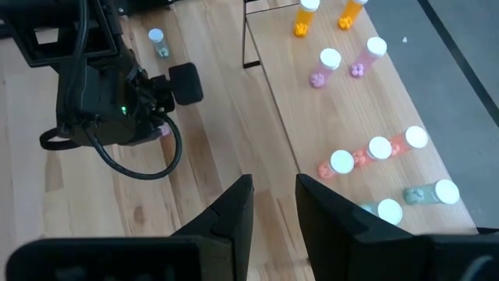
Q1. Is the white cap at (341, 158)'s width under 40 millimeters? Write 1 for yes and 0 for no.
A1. 1

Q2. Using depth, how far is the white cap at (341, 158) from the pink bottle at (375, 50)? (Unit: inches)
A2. roughly 6.0 inches

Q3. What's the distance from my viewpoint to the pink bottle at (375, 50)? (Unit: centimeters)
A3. roughly 31.9 centimeters

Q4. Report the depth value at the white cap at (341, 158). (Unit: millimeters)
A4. roughly 274 millimeters

